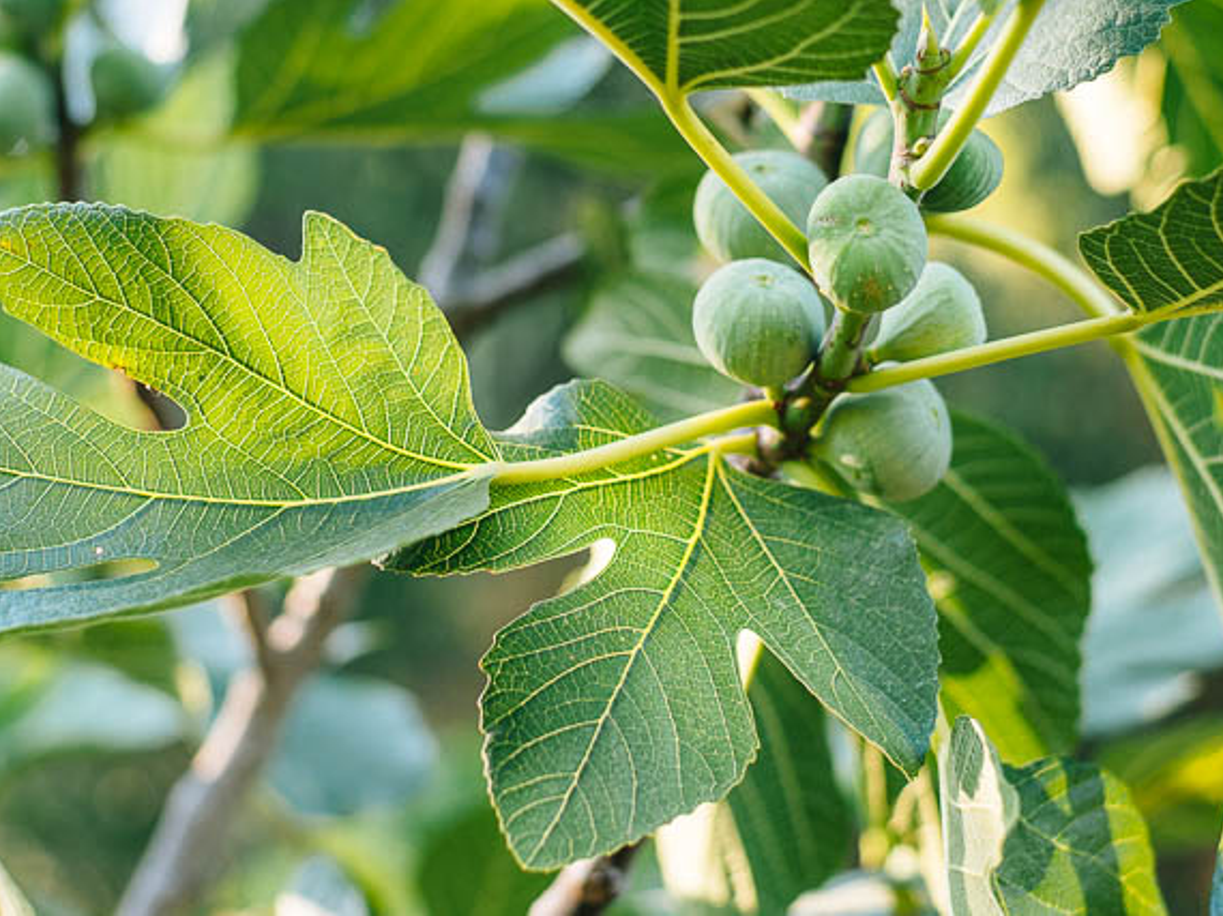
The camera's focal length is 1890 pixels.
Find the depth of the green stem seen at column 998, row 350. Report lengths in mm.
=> 464
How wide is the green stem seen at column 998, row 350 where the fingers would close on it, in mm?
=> 5
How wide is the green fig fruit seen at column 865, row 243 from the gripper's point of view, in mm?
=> 32
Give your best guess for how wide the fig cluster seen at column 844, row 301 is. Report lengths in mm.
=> 68
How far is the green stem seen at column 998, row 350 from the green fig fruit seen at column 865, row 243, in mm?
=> 51
